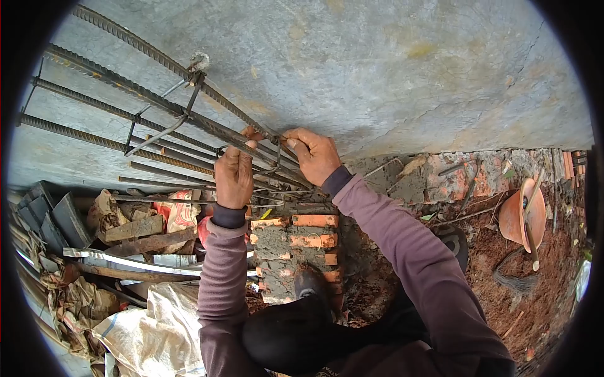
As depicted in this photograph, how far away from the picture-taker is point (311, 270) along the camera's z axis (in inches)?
24.46

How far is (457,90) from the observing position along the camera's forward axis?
20.3 cm

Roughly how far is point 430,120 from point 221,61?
0.390 m

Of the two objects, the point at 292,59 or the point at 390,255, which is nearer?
the point at 292,59

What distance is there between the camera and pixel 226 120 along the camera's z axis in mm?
301

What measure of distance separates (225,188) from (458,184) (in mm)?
698

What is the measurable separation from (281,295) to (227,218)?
1.760 feet

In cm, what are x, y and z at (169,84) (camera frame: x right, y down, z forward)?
(-17.0, -13.8, 17.0)

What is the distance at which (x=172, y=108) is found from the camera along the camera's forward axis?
0.126 metres

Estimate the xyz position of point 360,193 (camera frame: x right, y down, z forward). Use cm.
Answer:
(9.0, -0.1, 30.4)

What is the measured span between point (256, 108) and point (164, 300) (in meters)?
0.780

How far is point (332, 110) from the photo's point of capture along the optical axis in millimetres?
299

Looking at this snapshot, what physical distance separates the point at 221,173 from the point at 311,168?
143 mm

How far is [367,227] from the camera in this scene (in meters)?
0.314

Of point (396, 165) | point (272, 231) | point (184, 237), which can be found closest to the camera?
point (396, 165)

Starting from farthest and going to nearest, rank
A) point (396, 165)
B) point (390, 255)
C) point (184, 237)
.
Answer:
point (184, 237) > point (396, 165) > point (390, 255)

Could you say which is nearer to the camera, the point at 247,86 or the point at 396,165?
the point at 247,86

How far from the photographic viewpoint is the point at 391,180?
23.50 inches

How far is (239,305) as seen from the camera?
30.6cm

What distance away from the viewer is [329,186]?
0.317 m

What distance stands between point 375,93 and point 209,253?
1.204 ft

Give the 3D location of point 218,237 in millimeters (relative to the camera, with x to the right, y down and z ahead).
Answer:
(-135, 69, 275)

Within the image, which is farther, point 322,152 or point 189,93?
point 322,152
